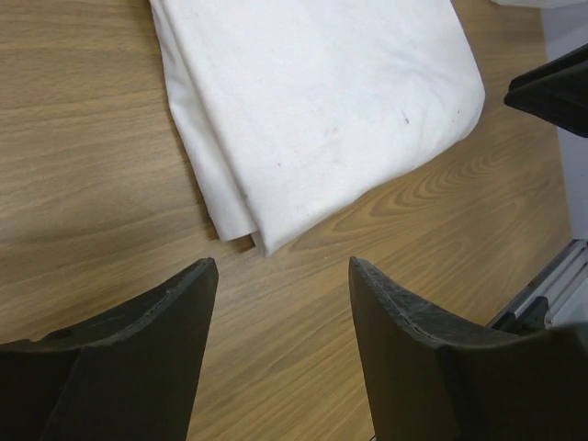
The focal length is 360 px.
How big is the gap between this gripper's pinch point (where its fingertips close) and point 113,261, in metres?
0.100

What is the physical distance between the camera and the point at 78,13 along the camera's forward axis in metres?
0.184

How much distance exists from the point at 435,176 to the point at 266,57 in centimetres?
22.5

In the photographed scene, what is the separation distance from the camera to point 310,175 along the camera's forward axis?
0.763 ft

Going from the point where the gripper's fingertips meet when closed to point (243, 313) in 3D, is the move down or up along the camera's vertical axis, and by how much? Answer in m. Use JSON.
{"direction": "down", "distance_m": 0.041}

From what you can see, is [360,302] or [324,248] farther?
[324,248]

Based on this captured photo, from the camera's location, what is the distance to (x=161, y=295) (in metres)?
0.101

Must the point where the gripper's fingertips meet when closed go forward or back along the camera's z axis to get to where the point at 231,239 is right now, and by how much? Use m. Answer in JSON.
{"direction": "forward", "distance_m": 0.067}

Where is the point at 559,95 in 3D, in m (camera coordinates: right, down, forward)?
(0.237, -0.117, 0.319)

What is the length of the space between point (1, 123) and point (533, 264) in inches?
23.81

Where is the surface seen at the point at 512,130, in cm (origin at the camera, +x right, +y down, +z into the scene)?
(29.5, -13.0, 48.7)

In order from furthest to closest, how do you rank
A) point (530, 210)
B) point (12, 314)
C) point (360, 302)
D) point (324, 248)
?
point (530, 210)
point (324, 248)
point (12, 314)
point (360, 302)

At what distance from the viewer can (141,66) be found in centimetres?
20.2

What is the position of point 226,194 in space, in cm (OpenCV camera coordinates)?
(-4.1, -1.8, 21.2)

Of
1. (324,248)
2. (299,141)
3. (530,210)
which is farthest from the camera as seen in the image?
(530,210)

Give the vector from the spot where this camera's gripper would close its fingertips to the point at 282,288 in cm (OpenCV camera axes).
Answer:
(-0.4, 2.8, 10.5)

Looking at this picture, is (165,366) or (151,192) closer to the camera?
(165,366)

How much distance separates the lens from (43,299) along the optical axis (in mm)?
171

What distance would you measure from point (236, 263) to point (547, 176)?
1.801 feet

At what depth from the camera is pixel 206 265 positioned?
13.4 cm

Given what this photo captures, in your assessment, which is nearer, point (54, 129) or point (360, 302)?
point (360, 302)

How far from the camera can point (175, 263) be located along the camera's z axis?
0.210 meters

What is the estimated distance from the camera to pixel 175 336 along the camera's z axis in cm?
9.8

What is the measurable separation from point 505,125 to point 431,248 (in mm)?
240

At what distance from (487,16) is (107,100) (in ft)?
1.574

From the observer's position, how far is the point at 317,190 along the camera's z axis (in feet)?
0.768

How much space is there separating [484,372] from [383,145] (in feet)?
0.774
